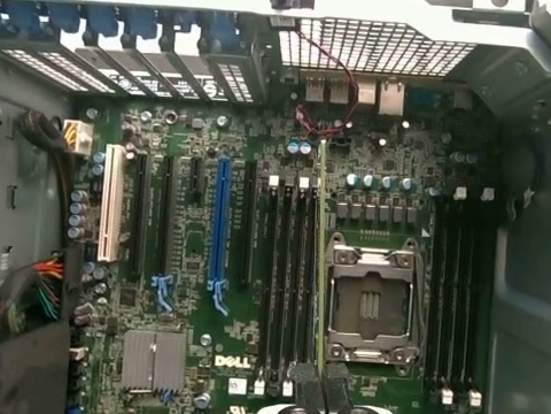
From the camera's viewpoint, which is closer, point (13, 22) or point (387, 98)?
point (13, 22)

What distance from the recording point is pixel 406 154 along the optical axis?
0.34m

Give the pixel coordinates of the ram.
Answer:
(323, 258)

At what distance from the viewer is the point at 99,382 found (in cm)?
34.5

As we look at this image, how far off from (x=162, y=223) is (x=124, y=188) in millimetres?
40

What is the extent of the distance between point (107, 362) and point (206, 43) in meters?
0.25

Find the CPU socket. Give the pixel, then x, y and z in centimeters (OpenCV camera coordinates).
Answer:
(367, 305), at (6.9, 7.3, 33.3)

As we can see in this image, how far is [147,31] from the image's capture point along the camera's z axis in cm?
23.2

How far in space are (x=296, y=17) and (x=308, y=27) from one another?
4.7 cm

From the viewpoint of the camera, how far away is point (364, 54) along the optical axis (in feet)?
0.89

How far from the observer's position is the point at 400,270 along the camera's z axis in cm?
32.8

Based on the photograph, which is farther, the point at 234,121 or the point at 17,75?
the point at 234,121

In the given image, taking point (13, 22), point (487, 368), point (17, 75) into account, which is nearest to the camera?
point (13, 22)

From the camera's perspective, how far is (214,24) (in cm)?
22.4

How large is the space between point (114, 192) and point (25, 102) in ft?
0.27

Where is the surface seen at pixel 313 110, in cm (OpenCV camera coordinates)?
(2.9, -7.2, 33.9)

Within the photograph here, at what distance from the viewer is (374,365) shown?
33.4cm

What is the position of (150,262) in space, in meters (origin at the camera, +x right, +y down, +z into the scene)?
(-0.093, 0.042, 0.345)

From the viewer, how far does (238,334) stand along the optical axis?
13.39 inches
